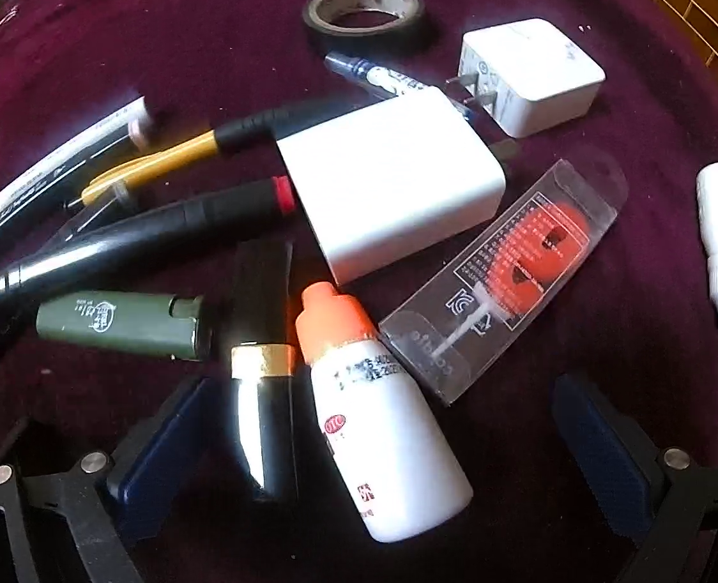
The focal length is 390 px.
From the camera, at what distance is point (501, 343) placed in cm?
10.4

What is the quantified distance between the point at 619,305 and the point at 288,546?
130 mm

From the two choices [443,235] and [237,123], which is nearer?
[443,235]

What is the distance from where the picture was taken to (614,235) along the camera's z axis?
0.394ft

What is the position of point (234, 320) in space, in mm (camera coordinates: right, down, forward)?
(-34, 8, 104)

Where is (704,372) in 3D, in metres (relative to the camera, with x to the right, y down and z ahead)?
(0.125, 0.033, 0.100)

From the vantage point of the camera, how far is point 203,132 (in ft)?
0.49

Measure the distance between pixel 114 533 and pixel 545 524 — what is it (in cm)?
11.0

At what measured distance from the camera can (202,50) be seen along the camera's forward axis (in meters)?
0.17

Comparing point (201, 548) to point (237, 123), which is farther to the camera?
point (237, 123)

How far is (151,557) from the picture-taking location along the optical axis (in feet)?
0.32

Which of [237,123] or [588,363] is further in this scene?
[237,123]

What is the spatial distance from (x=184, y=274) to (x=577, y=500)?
14.8cm

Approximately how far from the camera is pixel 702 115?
0.395 feet

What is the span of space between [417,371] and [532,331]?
4.2cm

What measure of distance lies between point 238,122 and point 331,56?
0.155 ft

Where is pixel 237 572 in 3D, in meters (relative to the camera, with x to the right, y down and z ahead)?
(-0.039, 0.088, 0.095)

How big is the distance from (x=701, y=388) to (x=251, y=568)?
0.534 feet

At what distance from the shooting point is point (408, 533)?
74 millimetres

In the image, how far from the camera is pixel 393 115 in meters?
0.11

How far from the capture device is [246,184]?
0.12 metres
